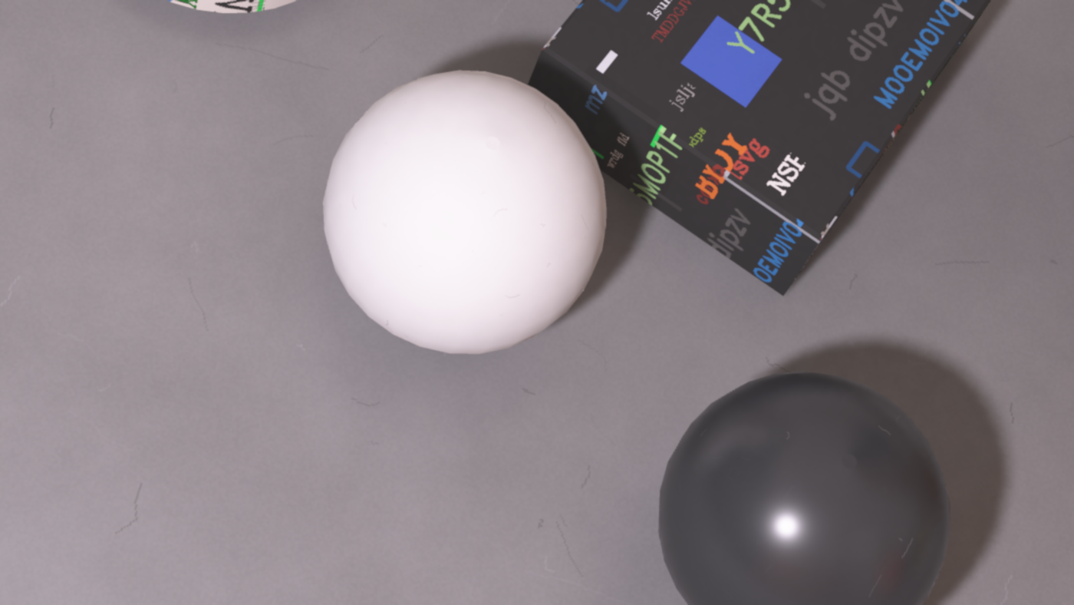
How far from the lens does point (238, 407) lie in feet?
1.696

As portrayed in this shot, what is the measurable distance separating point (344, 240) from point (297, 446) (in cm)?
4.5

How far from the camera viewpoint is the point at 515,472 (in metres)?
0.523

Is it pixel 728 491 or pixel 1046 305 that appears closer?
pixel 728 491

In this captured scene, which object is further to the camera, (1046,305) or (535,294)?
(1046,305)

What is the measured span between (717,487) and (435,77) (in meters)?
0.099

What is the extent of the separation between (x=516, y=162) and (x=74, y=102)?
0.107 meters

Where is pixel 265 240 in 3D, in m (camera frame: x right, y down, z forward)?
(-0.057, -0.013, 0.535)

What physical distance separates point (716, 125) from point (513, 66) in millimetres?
54

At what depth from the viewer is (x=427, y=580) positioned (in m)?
0.509

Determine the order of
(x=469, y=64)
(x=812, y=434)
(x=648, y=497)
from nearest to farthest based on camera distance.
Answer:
(x=812, y=434), (x=648, y=497), (x=469, y=64)

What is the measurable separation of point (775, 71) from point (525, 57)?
0.058 m

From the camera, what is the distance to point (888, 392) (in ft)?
1.805

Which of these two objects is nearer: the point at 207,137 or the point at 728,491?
the point at 728,491

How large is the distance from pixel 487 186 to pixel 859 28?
112 millimetres

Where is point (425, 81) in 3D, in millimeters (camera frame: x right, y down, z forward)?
(-22, -43, 505)

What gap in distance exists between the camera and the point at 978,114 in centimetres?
58.7

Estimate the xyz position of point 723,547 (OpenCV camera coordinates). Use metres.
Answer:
(0.035, 0.046, 0.479)

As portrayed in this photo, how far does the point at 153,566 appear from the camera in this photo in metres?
0.498

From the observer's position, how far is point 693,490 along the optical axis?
48.5cm

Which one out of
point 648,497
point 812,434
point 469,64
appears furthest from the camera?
point 469,64

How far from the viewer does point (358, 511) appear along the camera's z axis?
0.512 m

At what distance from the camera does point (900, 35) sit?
1.830ft
